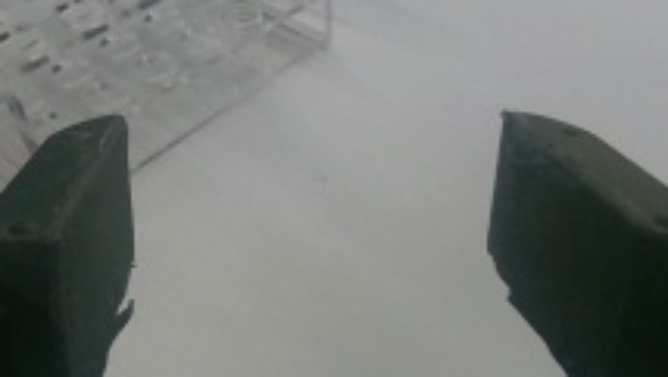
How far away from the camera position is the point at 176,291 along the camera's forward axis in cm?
22.7

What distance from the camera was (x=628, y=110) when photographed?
0.288 metres

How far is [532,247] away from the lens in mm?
97

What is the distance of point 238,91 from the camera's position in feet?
0.977

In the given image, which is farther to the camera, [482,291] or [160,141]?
[160,141]

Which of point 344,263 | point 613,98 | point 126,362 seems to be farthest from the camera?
point 613,98

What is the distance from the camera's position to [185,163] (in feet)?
0.886

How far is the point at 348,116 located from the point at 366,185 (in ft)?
0.135

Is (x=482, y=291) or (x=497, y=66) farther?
(x=497, y=66)

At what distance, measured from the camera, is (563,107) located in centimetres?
29.0

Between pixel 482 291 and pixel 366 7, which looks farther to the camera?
pixel 366 7

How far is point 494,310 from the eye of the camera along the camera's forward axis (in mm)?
222

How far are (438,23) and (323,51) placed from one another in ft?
0.198

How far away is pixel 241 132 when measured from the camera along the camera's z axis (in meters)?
0.283

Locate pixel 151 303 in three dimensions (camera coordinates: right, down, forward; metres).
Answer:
(-0.061, 0.039, 0.223)

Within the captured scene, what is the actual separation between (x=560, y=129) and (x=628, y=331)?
3.2 cm

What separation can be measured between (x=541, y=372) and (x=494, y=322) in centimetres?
2.0

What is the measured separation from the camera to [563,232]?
8.9 centimetres

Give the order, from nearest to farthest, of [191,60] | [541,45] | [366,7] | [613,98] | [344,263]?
[344,263], [191,60], [613,98], [541,45], [366,7]

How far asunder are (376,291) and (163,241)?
78 mm

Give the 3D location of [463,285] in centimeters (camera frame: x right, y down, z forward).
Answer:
(4.2, 3.1, 22.8)

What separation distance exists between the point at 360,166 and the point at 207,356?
97 mm

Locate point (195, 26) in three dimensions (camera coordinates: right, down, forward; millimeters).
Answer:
(-54, -64, 260)
